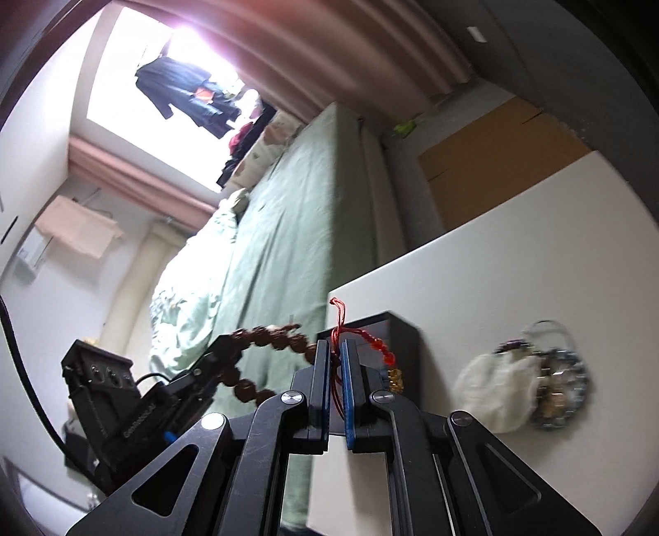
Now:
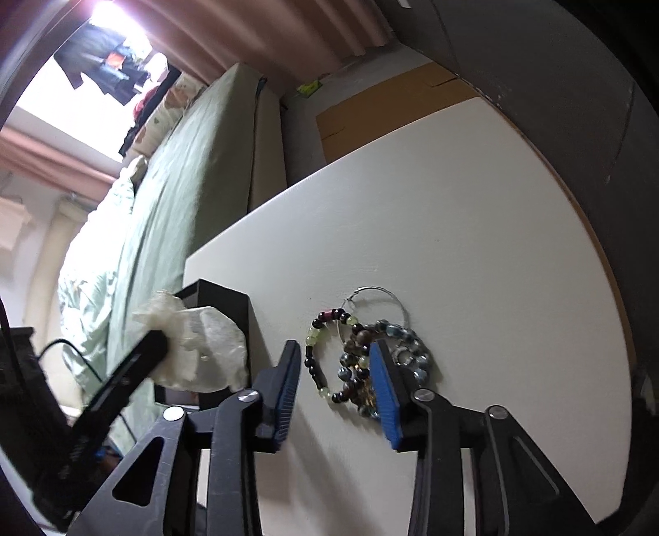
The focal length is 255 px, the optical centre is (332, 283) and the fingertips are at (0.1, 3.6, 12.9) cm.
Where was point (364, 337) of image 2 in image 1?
[544, 361]
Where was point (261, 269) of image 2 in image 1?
[431, 304]
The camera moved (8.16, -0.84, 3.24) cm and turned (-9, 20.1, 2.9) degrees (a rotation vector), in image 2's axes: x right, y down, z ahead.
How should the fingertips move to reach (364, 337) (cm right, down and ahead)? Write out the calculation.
Same point in image 1: (544, 361)
Lens distortion: too large to triangulate
Depth by eye ≈ 16.1 cm
Right of the camera = (x − centre x) × depth / focal length = (364 − 332) × 16.1 / 255 = 2.0 cm
Down from the camera = (y − centre y) × depth / focal length = (337 − 283) × 16.1 / 255 = 3.4 cm
From the fingertips = (right, down, depth) − fingertips = (2.0, 3.4, 16.1) − (0.1, 3.6, 12.9) = (1.9, -0.2, 3.2) cm
Between the fingers? no
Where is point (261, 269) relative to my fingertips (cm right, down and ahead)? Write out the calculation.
Same point in image 1: (431, 304)
Lens distortion: too large to triangulate
Depth by eye ≈ 24.3 cm
Right of the camera ≈ -7.0 cm
Down from the camera ≈ -1.4 cm
From the fingertips = (right, down, depth) − fingertips = (-7.0, -1.4, 24.3) − (0.1, 3.6, 12.9) = (-7.1, -5.0, 11.4) cm
Between the fingers? no
